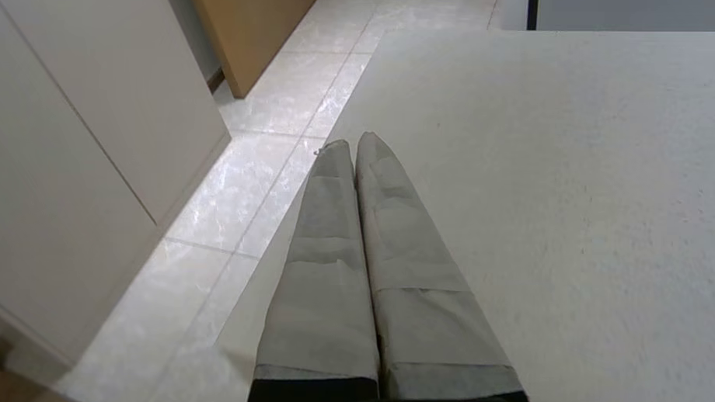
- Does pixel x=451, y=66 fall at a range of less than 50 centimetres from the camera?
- No.
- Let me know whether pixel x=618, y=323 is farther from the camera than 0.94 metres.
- No.
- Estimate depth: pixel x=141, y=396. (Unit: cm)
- 153.0 centimetres.
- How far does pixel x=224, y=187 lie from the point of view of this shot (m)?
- 2.086 metres.
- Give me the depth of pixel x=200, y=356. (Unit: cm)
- 159.3 centimetres.
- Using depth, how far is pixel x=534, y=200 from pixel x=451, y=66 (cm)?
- 28.1 centimetres.
